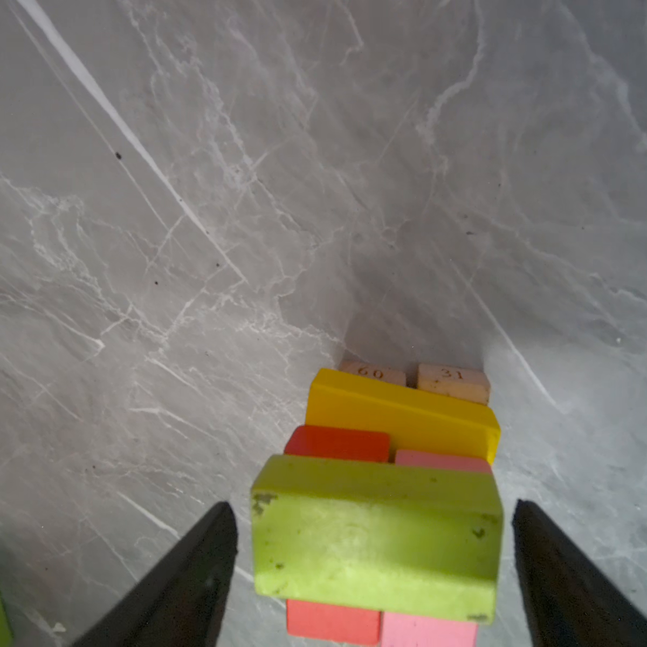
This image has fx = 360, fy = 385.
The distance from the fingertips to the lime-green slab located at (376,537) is 8 millimeters.
